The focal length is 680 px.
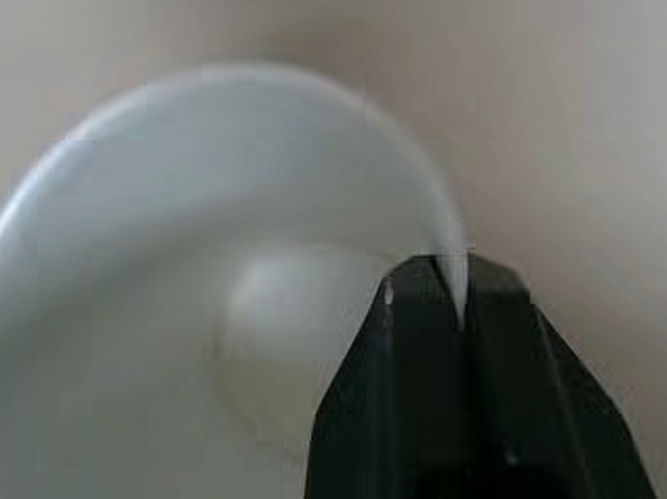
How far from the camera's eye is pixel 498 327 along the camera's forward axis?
0.230ft

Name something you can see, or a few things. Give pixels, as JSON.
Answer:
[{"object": "cup", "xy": [146, 257]}]

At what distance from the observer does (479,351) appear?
0.069 m

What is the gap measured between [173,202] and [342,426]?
49 millimetres

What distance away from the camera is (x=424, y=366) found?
0.219 feet

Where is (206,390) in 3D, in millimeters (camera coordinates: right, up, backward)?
(-25, -28, -135)

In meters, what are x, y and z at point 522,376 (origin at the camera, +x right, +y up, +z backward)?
(0.018, -0.012, -0.065)

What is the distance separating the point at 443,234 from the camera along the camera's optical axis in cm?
8.2

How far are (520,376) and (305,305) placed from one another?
0.248ft

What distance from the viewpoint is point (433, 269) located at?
8.2 centimetres

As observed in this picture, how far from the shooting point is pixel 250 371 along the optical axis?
5.51 inches

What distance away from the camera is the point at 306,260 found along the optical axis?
134mm

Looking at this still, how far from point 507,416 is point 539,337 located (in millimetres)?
11

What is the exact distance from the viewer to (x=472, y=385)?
6.7cm
